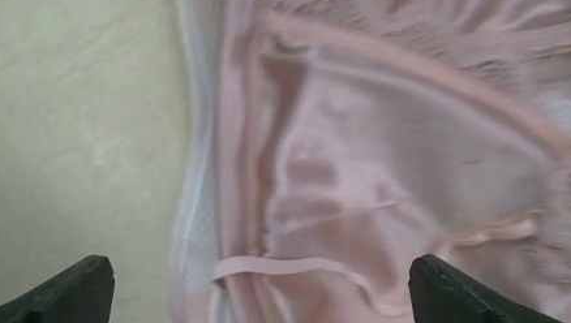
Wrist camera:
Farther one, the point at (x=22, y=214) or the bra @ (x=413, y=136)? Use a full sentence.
As for the point at (x=22, y=214) and the bra @ (x=413, y=136), the farther away is the point at (x=22, y=214).

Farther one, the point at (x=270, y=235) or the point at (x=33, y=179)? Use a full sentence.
As for the point at (x=270, y=235) and the point at (x=33, y=179), the farther away is the point at (x=33, y=179).

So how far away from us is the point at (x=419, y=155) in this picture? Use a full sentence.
From the lens, the point at (x=419, y=155) is about 7.8 inches away.

